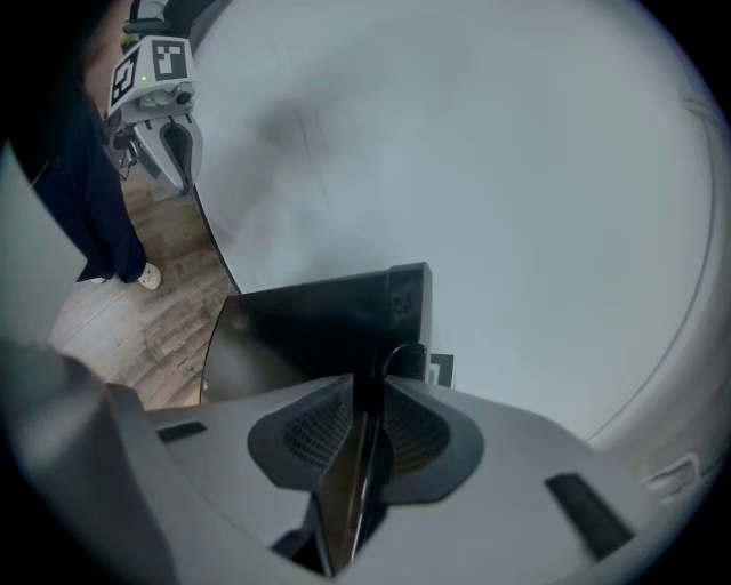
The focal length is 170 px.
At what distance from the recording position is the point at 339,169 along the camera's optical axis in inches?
14.51

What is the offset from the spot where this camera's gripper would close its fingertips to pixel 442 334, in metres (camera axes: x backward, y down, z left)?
(-0.385, 0.075, -0.232)

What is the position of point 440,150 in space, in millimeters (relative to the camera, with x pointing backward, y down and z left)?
(-268, -279, -142)

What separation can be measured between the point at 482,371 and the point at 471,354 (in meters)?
0.101

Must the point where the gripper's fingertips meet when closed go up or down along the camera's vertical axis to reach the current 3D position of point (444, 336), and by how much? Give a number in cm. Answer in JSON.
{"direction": "down", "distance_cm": 8.2}

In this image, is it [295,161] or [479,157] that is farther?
[295,161]

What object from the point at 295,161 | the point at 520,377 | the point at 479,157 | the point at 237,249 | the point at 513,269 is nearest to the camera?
the point at 479,157

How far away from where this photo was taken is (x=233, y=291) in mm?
974

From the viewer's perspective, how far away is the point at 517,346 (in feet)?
1.306

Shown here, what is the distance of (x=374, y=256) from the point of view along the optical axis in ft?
1.496

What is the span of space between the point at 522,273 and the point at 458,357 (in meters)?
0.326

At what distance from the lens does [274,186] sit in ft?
1.534

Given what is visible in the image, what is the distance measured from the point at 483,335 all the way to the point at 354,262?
42.8cm

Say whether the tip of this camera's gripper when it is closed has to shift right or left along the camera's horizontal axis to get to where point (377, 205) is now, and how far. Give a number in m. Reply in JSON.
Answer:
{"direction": "right", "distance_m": 0.029}

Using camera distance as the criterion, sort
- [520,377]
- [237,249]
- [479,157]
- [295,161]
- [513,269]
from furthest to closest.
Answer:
[237,249], [520,377], [295,161], [513,269], [479,157]

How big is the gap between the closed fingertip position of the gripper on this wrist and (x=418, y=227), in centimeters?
35.1

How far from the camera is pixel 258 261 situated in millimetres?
702

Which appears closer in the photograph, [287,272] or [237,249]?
[287,272]

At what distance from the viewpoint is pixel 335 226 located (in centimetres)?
45.7

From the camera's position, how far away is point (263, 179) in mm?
470

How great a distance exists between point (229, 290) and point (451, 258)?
1.244 metres

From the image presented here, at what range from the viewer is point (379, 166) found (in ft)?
1.089

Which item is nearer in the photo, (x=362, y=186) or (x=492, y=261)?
(x=492, y=261)

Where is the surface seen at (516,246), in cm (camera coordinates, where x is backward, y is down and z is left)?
(-29.3, -9.7, -31.5)

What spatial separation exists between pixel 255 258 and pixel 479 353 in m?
0.960

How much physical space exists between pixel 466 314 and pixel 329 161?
53.2 cm

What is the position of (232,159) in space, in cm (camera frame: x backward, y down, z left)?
(-47.7, -52.7, 53.9)
